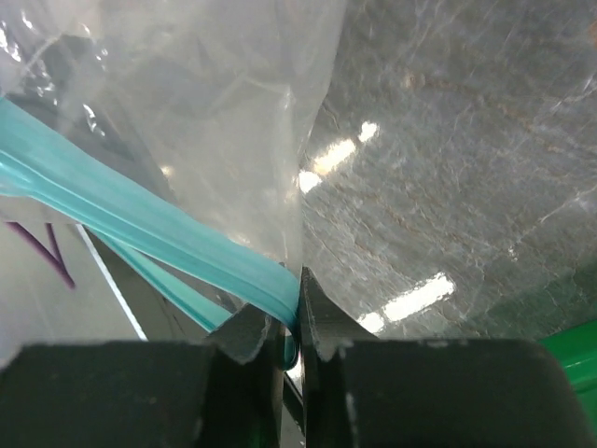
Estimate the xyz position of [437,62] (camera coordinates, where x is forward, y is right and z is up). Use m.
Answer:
(0.222, 0.086, 0.100)

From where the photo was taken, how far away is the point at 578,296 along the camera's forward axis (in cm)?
20.9

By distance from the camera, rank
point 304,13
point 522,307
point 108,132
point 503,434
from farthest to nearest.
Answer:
point 108,132, point 304,13, point 522,307, point 503,434

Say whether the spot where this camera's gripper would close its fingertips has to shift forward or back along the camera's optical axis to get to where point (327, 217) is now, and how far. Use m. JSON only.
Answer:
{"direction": "forward", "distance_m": 0.123}

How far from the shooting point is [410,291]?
0.829 feet

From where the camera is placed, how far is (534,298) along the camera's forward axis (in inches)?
8.61

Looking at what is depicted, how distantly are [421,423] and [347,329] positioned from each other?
5.2cm

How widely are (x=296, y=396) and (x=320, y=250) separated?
13.3 cm

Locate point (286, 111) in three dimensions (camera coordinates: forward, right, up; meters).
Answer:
(0.274, -0.007, 0.085)

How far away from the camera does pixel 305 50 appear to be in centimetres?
25.8

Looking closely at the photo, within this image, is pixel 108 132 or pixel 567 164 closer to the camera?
pixel 567 164

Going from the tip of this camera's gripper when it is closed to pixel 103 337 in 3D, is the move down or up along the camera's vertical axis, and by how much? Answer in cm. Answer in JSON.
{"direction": "down", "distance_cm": 11.0}

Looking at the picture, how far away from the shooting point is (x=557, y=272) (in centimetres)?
21.1

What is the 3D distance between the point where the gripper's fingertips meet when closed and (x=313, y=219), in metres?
0.132

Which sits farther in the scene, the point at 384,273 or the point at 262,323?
the point at 384,273

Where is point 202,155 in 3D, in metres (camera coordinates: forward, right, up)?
(0.313, -0.081, 0.060)

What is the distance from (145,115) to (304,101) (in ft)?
0.509

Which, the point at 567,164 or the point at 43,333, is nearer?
the point at 567,164

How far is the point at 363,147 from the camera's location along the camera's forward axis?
251 millimetres

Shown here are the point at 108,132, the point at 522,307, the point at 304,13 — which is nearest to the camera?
the point at 522,307

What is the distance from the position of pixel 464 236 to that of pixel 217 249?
7.14 inches

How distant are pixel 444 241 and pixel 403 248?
2.7 cm

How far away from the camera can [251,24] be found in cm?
26.8

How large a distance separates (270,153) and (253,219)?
5.7cm

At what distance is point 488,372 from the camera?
3.3 centimetres

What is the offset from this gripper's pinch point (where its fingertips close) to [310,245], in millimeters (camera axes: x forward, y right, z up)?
(133, 12, 5)

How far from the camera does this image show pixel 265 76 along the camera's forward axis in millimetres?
274
